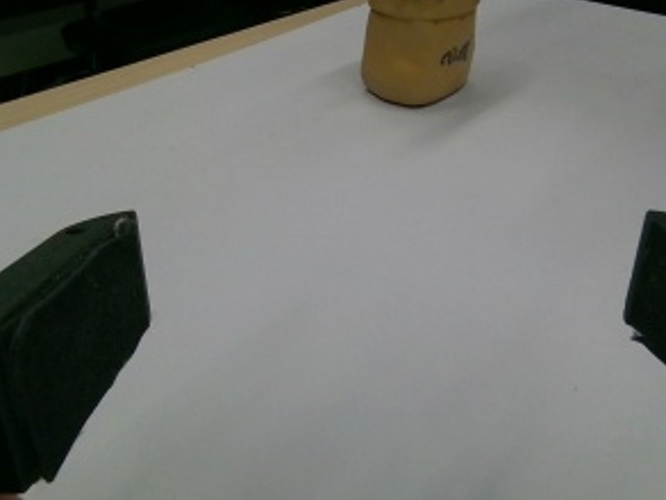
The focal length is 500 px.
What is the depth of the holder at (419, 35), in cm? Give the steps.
Physical size ~ 7.5 cm
Edge pixels: (366, 23), (474, 36)
Size in the image = sqrt((474 - 366)**2 + (36 - 23)**2) = 109 px
Depth = focal length * physical size / size in the image = 500 * 7.5 / 109 = 34.4 cm
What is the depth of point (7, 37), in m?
1.34
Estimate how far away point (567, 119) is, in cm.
33.5
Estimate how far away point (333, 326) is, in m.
0.20
